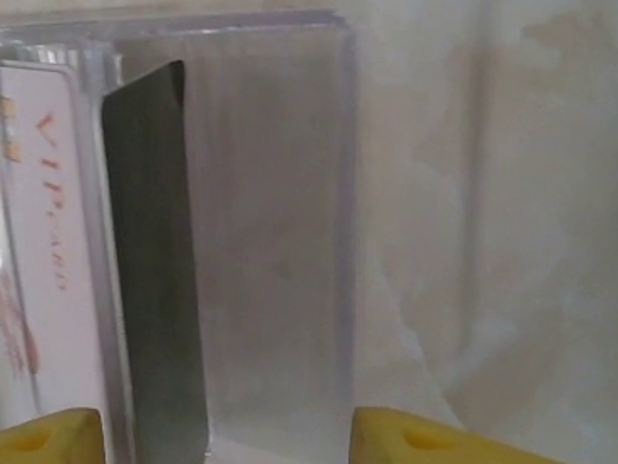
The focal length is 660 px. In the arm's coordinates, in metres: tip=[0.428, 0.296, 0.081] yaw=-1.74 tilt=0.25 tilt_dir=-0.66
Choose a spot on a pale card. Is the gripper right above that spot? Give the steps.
Pale card: at (39, 262)
Going straight down, the gripper lands at: (195, 291)
Gap right in the image ≈ -0.029 m
Gap up in the image ≈ 0.016 m
Image right, in the arm's axes = (cos(yaw), sin(yaw)) = (cos(-1.74), sin(-1.74)) = (-0.168, -0.986)
Image up, in the arm's axes = (-sin(yaw), cos(yaw)) = (0.986, -0.168)
Move = gap right × image right + gap up × image up = -0.029 × (-0.168, -0.986) + 0.016 × (0.986, -0.168) = (0.021, 0.026) m
Goal = tip + move = (0.428, 0.296) + (0.021, 0.026) = (0.449, 0.322) m
Distance to move = √(0.021² + 0.026²) = 0.033 m
Lined up (within 0.02 m)? 0.033 ≥ 0.02, so no
